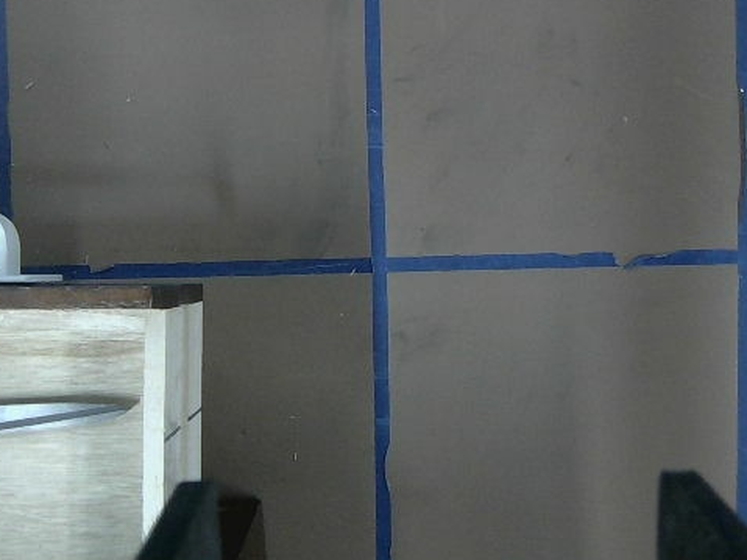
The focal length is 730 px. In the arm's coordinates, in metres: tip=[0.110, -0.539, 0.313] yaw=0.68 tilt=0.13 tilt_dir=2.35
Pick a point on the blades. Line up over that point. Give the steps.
Blades: pixel (35, 418)
Where the gripper would land: (406, 322)
Error right in the image ≈ -0.183 m
Error up in the image ≈ -0.029 m
Image right, in the arm's axes = (cos(yaw), sin(yaw)) = (cos(0.68), sin(0.68)) = (0.778, 0.629)
Image up, in the arm's axes = (-sin(yaw), cos(yaw)) = (-0.629, 0.778)
Move = error right × image right + error up × image up = -0.183 × (0.778, 0.629) + (-0.029) × (-0.629, 0.778) = (-0.124, -0.138) m
Target = tip + move = (0.110, -0.539) + (-0.124, -0.138) = (-0.014, -0.677) m
Length of the move = √((-0.124)² + (-0.138)²) = 0.186 m
Lined up to begin with (within 0.02 m)? 0.186 ≥ 0.02, so no
